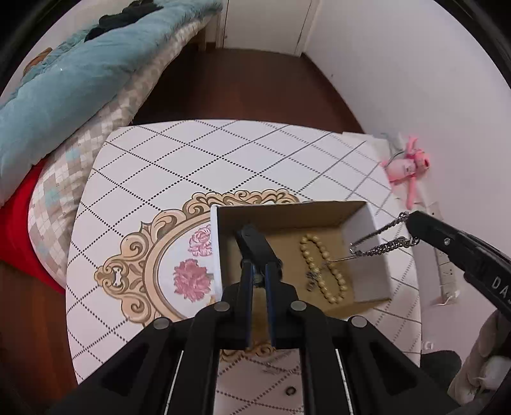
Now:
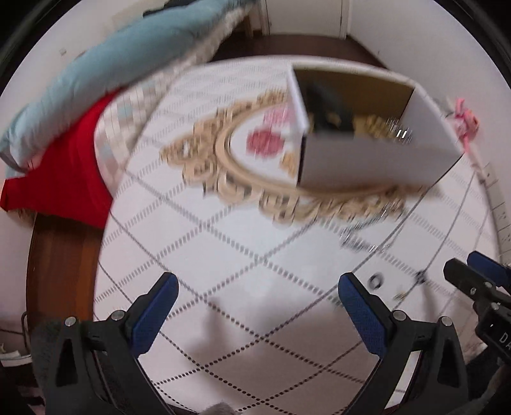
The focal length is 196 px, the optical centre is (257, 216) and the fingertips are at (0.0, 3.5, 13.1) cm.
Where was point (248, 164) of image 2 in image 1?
[176, 307]
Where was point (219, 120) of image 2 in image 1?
[145, 242]
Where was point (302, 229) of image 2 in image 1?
[232, 364]
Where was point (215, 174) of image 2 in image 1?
[150, 313]
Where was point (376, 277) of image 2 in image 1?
[291, 388]
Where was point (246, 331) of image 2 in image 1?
out of view
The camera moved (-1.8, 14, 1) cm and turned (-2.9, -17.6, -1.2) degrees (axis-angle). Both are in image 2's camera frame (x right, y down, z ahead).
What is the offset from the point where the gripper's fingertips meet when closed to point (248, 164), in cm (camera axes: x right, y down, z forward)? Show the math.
In image 1: (176, 307)
Lens distortion: too large to triangulate
Depth ≈ 19.8 cm
Right of the camera = (x - centre x) · depth / focal length = (248 - 257) · 19.8 / 196 = -0.9 cm
Down from the camera = (y - centre y) · depth / focal length = (164 - 216) · 19.8 / 196 = -5.3 cm
From the fingertips = (right, down, depth) - fingertips = (-0.9, -5.3, 19.8) - (0.0, 3.5, 13.1) = (-0.9, -8.8, 6.7) cm
Is that point where the fingertips would close? no
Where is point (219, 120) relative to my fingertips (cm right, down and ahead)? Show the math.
In image 1: (145, 242)
Lens distortion: too large to triangulate
Depth ≈ 23.2 cm
Right of the camera ≈ -4.9 cm
Down from the camera ≈ -12.6 cm
From the fingertips = (right, down, depth) - fingertips = (-4.9, -12.6, 23.2) - (0.0, 3.5, 13.1) = (-4.9, -16.1, 10.1) cm
Is that point where the fingertips would close? no
